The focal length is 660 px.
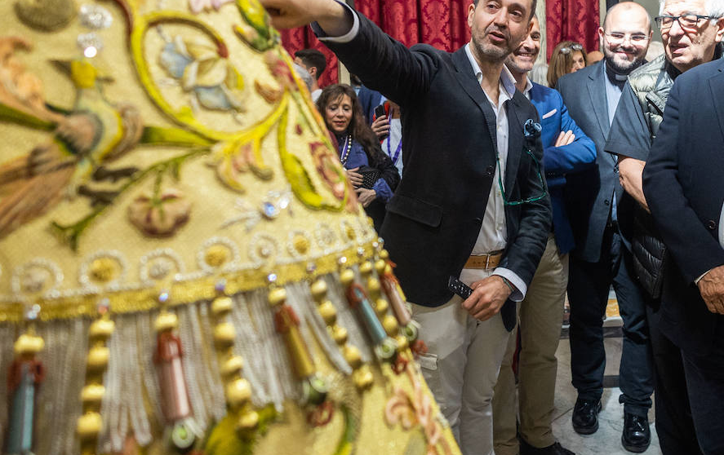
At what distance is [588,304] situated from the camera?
114 inches

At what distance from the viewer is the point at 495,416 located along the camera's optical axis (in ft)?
8.41

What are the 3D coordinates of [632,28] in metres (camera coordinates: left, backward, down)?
(-1.26, -2.95, -0.92)

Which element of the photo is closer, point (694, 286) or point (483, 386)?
point (694, 286)

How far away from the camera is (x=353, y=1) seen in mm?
5016

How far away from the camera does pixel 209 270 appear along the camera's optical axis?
0.38 m

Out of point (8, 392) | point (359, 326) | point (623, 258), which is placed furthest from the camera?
point (623, 258)

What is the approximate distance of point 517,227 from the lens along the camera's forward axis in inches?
83.7

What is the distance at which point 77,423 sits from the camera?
1.14ft

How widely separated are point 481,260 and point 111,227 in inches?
70.3

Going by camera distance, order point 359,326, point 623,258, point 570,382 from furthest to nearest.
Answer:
point 570,382 > point 623,258 > point 359,326

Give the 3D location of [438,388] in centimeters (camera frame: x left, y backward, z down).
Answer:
(-24, -203, 50)

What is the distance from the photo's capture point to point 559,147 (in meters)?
2.68

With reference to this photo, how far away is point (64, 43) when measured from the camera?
368 millimetres

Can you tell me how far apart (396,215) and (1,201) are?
161 centimetres

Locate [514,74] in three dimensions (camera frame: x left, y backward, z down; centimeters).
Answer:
(-67, -284, -68)

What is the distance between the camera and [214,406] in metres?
0.37

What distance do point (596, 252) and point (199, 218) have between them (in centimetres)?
268

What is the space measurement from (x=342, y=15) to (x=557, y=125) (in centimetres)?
190

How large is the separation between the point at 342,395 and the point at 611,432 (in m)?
2.86

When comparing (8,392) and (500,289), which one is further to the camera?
(500,289)

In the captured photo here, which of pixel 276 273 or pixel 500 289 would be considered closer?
pixel 276 273

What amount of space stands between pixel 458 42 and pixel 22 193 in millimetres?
4858
